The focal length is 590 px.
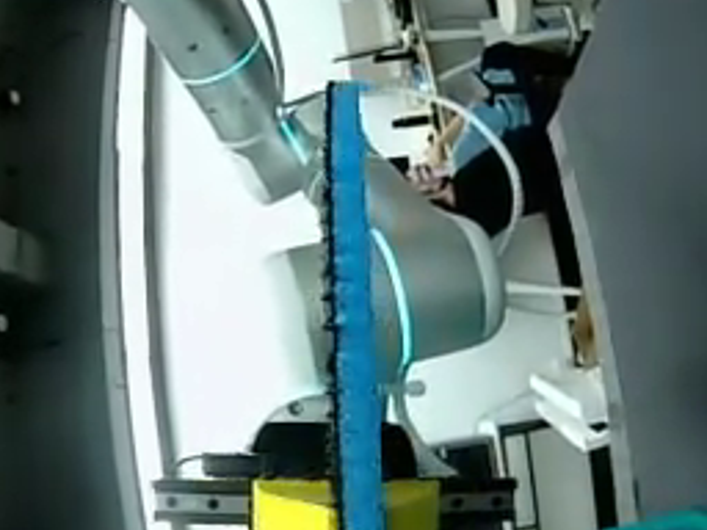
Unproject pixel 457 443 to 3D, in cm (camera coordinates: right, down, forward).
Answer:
(49.6, 84.4, 266.4)

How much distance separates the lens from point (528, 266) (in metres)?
3.12

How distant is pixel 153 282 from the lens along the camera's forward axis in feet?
11.02

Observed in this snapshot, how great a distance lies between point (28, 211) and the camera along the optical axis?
3.19 meters

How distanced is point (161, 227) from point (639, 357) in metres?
3.14

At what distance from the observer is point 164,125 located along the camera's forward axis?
3.62 m

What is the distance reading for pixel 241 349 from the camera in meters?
3.22

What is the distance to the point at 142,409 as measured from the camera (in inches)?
113.72

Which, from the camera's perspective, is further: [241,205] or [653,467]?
[241,205]

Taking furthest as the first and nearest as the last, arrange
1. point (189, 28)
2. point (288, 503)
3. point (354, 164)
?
1. point (189, 28)
2. point (288, 503)
3. point (354, 164)

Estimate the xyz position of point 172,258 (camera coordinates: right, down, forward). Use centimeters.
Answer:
(-107.8, -6.5, 338.7)

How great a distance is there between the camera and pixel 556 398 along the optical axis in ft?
8.56

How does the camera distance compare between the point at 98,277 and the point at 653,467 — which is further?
the point at 98,277

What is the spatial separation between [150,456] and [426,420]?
1485mm

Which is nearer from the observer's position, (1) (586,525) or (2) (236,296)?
(1) (586,525)

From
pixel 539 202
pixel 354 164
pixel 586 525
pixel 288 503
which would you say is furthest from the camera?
pixel 586 525

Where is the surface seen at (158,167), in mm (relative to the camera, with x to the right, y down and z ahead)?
(-1227, -653, 3549)

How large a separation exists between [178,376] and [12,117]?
2051mm

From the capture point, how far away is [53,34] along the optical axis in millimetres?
3525

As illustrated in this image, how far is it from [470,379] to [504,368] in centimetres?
19.2

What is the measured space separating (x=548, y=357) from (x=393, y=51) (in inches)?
77.94

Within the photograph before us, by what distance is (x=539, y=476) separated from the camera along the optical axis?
2859 mm

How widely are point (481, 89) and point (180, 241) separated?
2.03 metres
